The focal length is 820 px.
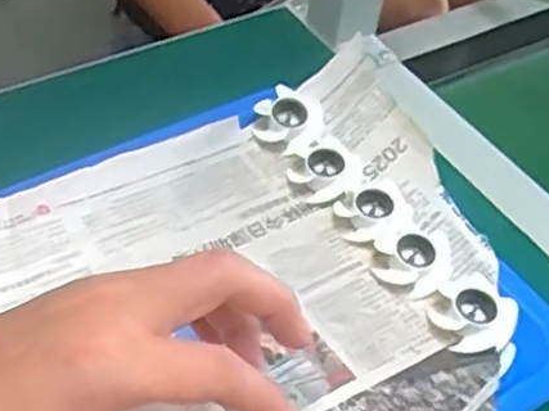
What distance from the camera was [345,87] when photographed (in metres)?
0.540

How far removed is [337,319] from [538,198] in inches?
12.34

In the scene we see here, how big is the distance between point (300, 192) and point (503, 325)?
0.143 metres

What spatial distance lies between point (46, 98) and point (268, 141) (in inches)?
8.73

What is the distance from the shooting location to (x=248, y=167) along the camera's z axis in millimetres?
514

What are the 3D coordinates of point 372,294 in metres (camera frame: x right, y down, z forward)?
(0.054, 0.050, 0.456)

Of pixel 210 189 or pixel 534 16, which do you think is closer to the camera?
pixel 210 189

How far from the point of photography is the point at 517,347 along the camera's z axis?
435mm

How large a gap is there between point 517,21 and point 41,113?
1.515 feet

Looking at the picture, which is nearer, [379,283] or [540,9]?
[379,283]

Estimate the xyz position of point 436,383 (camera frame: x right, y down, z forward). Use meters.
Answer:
(0.083, 0.091, 0.418)

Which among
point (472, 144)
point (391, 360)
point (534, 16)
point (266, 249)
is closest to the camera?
point (391, 360)

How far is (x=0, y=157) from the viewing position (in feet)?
2.208

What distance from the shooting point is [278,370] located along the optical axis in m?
0.409

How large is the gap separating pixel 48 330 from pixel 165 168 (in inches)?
9.18

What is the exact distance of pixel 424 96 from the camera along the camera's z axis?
66.4 cm

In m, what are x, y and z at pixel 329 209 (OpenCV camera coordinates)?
(0.033, 0.003, 0.489)

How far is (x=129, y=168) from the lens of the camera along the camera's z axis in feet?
1.620

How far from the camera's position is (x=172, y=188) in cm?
49.4

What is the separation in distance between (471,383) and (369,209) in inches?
4.63

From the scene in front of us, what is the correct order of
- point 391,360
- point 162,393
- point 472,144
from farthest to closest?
point 472,144
point 391,360
point 162,393

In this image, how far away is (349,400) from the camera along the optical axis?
40.3cm
